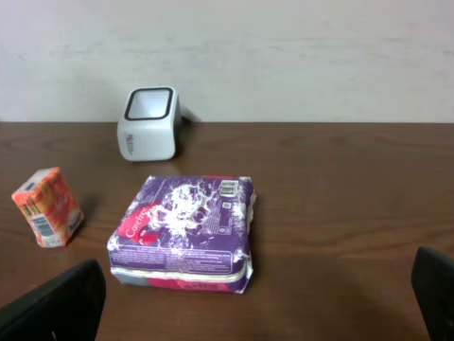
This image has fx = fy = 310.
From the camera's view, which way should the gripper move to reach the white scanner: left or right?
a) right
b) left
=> b
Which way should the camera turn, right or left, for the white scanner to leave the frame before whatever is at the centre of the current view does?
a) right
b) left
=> a
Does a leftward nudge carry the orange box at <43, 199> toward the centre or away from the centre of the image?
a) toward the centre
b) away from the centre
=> b
